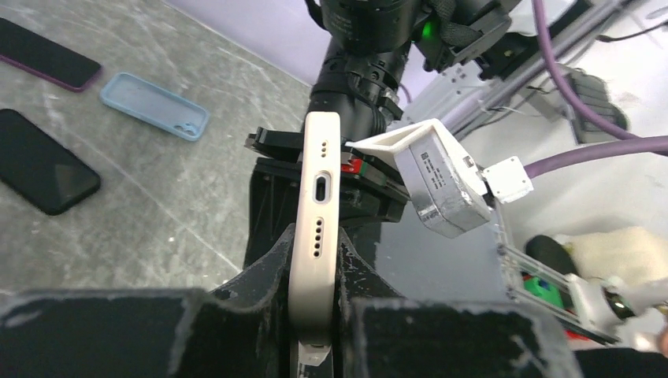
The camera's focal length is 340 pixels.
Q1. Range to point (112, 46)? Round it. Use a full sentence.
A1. The z-distance from the camera to point (112, 46) is 58 cm.

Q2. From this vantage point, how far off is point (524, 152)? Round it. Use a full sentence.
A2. The distance from the camera to point (524, 152) is 119 cm.

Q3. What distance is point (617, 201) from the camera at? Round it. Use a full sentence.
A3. In camera coordinates, point (617, 201) has a depth of 135 cm.

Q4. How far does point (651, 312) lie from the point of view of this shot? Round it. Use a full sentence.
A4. Point (651, 312) is at a depth of 89 cm.

